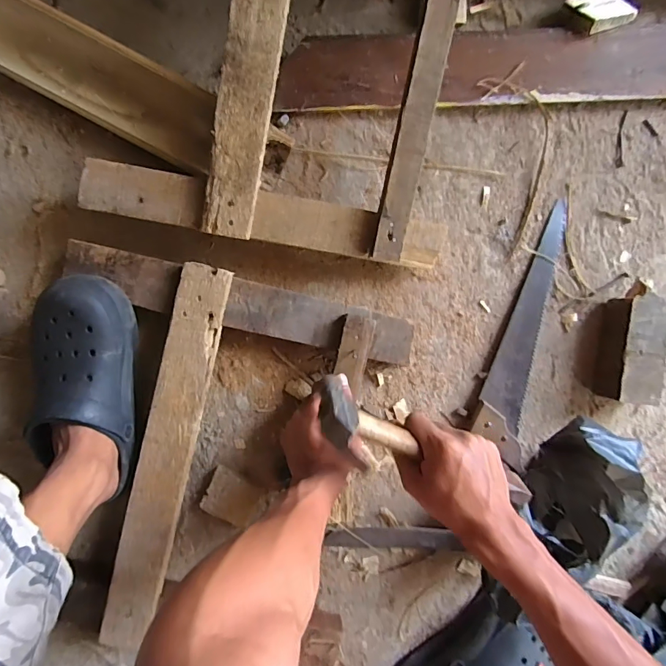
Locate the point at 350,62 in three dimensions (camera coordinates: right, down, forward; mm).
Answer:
(19, -344, 514)

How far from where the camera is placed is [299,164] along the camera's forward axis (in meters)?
0.537

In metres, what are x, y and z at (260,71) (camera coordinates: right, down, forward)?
(-0.079, -0.276, 0.419)

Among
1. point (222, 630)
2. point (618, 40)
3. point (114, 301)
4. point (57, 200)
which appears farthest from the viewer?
point (618, 40)

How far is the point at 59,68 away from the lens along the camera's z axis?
47.7 cm

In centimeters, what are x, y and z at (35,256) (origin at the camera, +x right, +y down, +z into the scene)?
(-38.6, -10.0, 49.5)

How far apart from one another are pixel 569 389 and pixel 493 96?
1.304ft

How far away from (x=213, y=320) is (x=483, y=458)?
0.313 m

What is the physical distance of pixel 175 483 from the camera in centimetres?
48.2

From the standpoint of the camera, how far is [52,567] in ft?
0.975

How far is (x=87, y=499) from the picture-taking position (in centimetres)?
38.8

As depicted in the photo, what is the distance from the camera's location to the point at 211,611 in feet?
0.753

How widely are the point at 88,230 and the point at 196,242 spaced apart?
0.459 ft

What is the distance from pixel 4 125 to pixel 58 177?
0.095 meters

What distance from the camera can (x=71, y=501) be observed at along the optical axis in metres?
0.367

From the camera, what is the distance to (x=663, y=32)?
565 millimetres

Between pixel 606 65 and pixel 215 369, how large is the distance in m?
0.639

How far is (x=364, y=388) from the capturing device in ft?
1.881

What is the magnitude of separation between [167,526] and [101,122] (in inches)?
19.84

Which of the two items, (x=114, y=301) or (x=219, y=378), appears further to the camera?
(x=219, y=378)

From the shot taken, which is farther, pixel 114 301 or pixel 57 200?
pixel 57 200

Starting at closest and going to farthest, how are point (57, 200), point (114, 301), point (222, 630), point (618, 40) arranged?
point (222, 630), point (114, 301), point (57, 200), point (618, 40)

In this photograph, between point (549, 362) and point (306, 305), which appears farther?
point (549, 362)
